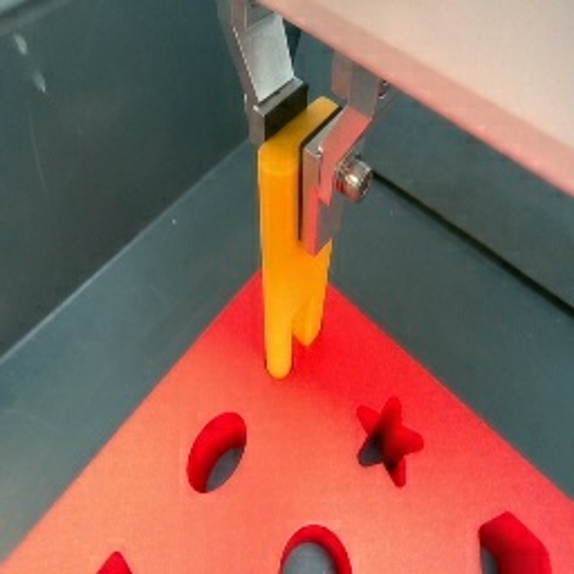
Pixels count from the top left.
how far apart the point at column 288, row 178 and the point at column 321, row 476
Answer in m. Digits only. 0.121
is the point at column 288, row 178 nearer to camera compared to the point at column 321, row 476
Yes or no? Yes
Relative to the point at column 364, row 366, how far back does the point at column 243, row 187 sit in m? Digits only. 0.146
